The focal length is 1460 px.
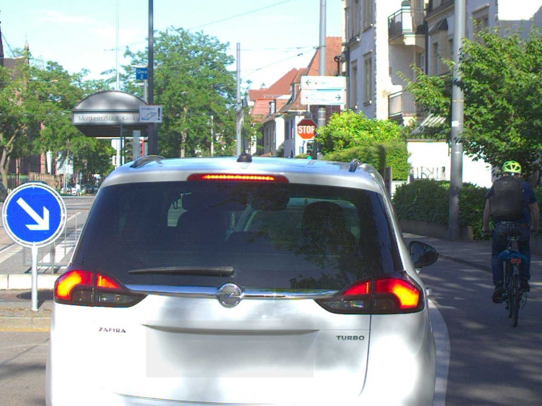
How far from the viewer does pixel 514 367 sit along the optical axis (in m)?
12.4

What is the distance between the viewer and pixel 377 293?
6.26 meters

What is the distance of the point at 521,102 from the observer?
30818 mm

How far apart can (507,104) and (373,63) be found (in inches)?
1460

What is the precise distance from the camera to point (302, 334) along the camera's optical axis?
622 cm

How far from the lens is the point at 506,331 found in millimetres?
15448

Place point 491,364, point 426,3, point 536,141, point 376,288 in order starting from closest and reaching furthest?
1. point 376,288
2. point 491,364
3. point 536,141
4. point 426,3

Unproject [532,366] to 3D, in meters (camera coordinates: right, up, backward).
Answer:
(2.23, -1.39, -12.58)

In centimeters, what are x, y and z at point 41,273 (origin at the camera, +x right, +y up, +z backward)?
(-284, -87, -1801)

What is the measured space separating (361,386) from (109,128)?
29534mm

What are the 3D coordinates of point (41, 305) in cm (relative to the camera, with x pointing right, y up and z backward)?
(-241, -107, -1523)

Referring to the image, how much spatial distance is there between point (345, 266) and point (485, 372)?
240 inches

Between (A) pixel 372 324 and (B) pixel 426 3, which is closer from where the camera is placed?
(A) pixel 372 324

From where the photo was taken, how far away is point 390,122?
5978 cm

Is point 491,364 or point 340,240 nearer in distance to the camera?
point 340,240

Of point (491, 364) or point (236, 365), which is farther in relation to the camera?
point (491, 364)

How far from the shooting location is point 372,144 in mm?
57302

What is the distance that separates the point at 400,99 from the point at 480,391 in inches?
2226

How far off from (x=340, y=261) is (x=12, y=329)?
8598mm

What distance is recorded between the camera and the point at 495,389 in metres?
11.3

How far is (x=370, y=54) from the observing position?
7301 cm

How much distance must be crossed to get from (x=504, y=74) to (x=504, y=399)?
1986 cm

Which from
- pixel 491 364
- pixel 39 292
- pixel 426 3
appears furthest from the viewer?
pixel 426 3
